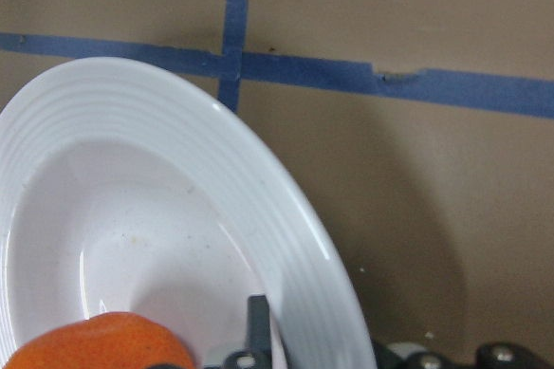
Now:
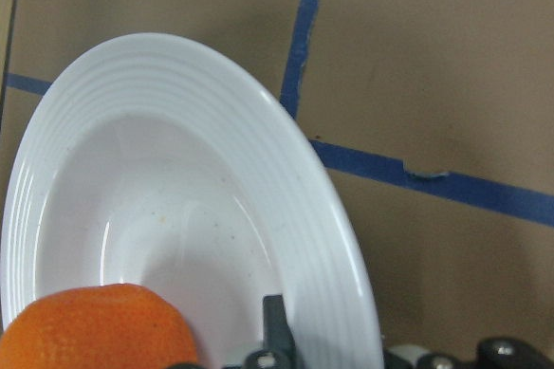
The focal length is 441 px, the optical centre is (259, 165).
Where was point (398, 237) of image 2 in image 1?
[372, 154]
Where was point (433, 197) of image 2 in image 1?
[408, 102]
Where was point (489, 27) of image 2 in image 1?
out of view
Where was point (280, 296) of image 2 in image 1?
moved
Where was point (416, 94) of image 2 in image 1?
out of view
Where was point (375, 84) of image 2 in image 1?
out of view
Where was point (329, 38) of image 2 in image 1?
out of view
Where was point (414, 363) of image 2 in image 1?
on the gripper
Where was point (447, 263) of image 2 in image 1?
[429, 176]
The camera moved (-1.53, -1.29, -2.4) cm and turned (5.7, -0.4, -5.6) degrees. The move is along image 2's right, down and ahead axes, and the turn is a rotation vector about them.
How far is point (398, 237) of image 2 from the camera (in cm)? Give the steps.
Same point in image 1: (372, 154)
Lens distortion: small
With the camera's turn undone = (372, 154) rotated by (-5.7, 0.4, 5.6) degrees = (374, 209)
Disparity in y = 209 − 237 = -28 px
Pixels from centre = 209 − 165 = 44 px
Depth = (focal length × move down − pixels from centre × move ahead) ÷ disparity = (441 × (-1.29) − 44 × (-2.4)) ÷ (-28) = (-568.89 − (-105.6)) ÷ (-28) = -463.29 ÷ (-28) = 16.5 cm
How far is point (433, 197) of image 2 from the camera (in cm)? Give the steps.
Same point in image 1: (408, 102)
Lens distortion: small
With the camera's turn undone = (408, 102) rotated by (-5.7, 0.4, 5.6) degrees = (414, 161)
Disparity in y = 161 − 197 = -36 px
Pixels from centre = 161 − 165 = -4 px
Depth = (focal length × move down − pixels from centre × move ahead) ÷ disparity = (441 × (-1.29) − (-4) × (-2.4)) ÷ (-36) = (-568.89 − 9.6) ÷ (-36) = -578.49 ÷ (-36) = 16.1 cm
